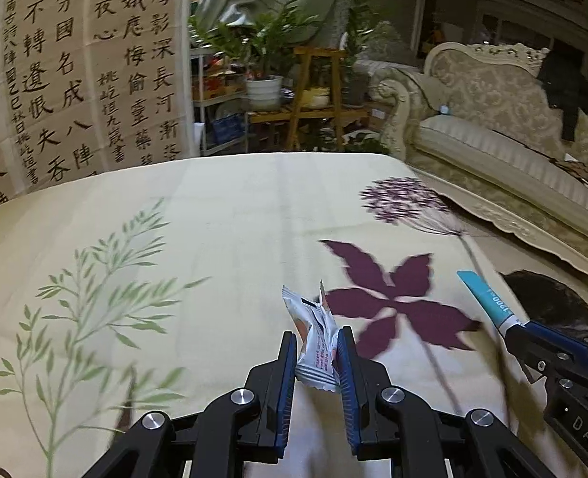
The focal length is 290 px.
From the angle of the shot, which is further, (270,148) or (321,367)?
(270,148)

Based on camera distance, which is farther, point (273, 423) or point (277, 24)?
point (277, 24)

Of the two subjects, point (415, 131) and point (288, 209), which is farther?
point (415, 131)

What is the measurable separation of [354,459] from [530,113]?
7.050ft

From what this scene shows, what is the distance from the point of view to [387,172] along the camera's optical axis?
37.0 centimetres

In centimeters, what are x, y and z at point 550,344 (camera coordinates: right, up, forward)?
(13.0, -5.0, 9.9)

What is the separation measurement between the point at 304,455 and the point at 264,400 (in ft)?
0.250

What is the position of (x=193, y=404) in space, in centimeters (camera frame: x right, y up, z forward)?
(-5.9, -9.0, 13.8)

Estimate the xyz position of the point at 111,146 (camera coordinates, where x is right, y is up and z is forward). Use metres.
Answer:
(-0.580, 0.304, 0.767)

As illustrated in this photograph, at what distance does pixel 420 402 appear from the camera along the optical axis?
6.6cm

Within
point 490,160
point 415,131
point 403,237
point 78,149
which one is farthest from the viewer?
point 415,131

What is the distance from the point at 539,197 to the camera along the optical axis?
104.7cm

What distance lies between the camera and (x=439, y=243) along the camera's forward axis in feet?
0.833

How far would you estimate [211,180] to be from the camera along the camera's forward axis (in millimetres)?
343

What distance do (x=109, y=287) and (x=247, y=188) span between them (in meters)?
0.184

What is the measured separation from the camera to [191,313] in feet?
0.624

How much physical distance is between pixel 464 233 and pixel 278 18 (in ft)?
3.676

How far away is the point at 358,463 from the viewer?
0.113 metres

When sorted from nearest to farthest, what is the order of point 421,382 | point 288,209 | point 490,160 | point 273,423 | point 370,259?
point 273,423, point 421,382, point 370,259, point 288,209, point 490,160

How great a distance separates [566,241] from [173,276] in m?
1.703

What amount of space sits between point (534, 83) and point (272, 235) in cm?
215.3

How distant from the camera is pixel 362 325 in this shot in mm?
184

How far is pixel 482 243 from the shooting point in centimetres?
128.5
